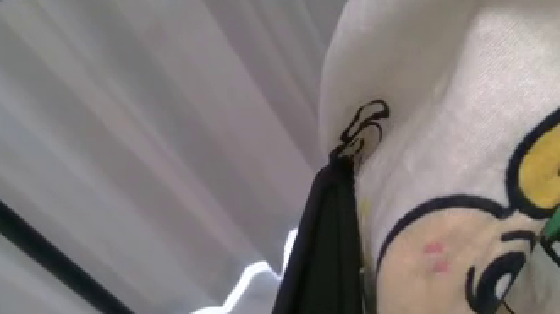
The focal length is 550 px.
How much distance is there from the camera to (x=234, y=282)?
155.0 cm

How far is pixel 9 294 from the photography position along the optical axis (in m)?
1.18

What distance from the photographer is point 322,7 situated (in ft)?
4.11

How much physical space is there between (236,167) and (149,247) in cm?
28.0

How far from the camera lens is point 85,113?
1.07 metres

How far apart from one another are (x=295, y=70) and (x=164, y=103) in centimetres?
32.3

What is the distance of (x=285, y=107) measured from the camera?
1.34m

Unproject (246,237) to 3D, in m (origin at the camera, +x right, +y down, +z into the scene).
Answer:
(-0.089, 0.217, 1.492)

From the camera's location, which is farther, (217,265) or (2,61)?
(217,265)

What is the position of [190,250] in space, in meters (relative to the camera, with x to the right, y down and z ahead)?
(-0.226, 0.239, 1.412)

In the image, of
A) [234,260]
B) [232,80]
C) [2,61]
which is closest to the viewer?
[2,61]

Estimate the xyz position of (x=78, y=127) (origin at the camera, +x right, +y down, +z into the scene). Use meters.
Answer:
(-0.379, -0.055, 1.075)

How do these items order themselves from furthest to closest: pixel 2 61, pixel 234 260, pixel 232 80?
pixel 234 260 > pixel 232 80 > pixel 2 61

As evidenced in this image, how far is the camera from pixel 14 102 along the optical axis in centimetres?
98.7

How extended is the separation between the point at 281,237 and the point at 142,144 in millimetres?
544

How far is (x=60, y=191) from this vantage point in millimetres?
1122

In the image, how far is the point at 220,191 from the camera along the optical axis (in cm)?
136.8

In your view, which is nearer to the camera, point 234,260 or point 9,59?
point 9,59

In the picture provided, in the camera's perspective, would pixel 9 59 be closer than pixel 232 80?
Yes

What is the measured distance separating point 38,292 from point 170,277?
31.4 cm

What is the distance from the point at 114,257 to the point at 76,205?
0.605 feet

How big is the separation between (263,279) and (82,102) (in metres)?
0.74

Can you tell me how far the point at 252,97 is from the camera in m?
1.27
